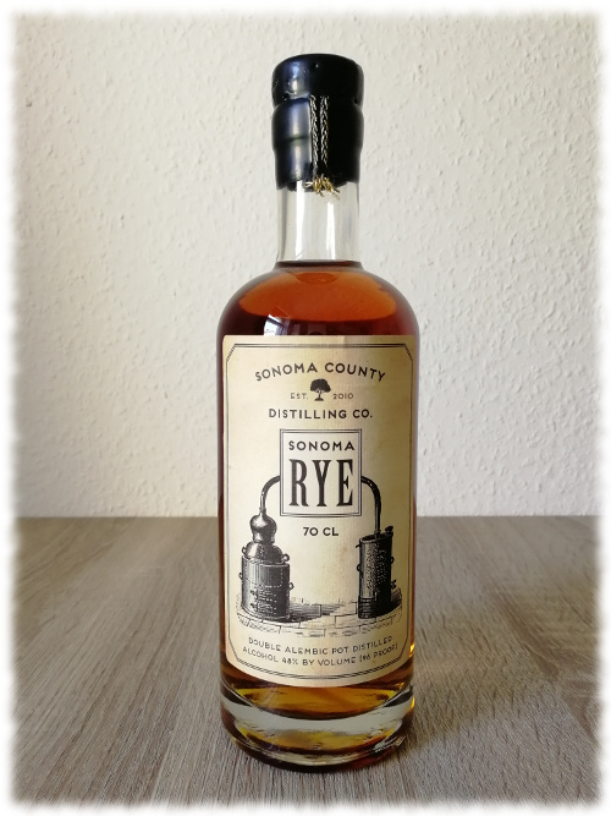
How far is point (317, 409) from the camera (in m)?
0.220
